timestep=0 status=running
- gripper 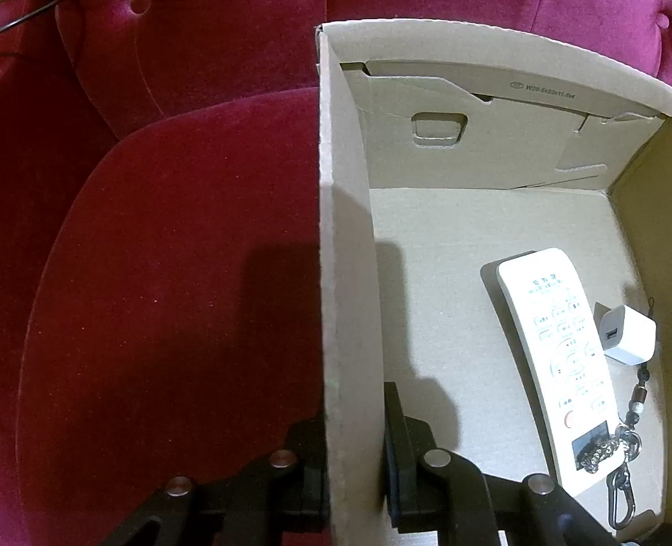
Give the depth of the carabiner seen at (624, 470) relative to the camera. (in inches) 5 in.
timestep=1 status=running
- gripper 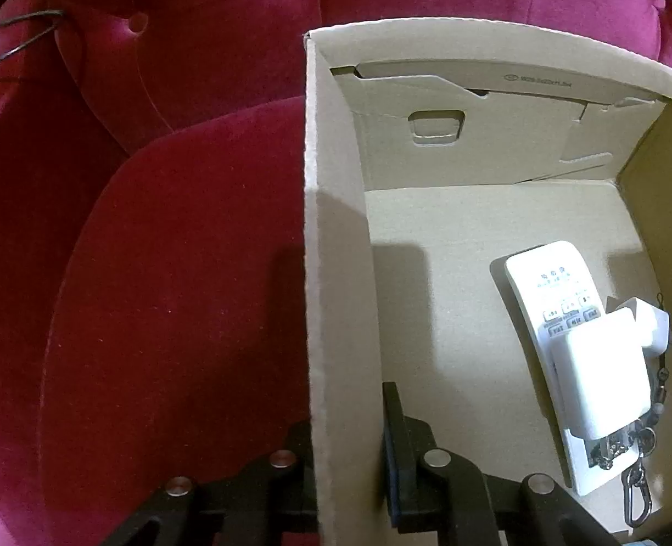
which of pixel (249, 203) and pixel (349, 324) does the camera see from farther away Pixel (249, 203).
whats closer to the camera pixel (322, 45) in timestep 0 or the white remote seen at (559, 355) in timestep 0 Pixel (322, 45) in timestep 0.
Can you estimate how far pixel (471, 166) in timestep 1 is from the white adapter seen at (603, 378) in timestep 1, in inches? 6 in.
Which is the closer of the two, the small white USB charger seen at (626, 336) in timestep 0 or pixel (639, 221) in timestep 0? The small white USB charger seen at (626, 336) in timestep 0.
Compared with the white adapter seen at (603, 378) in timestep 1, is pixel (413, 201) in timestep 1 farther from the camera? Yep.
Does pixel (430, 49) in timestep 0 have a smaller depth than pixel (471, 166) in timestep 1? Yep.
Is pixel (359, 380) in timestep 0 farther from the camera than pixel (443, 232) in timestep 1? Nope.
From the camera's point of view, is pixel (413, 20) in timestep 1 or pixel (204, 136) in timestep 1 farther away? Pixel (204, 136) in timestep 1.
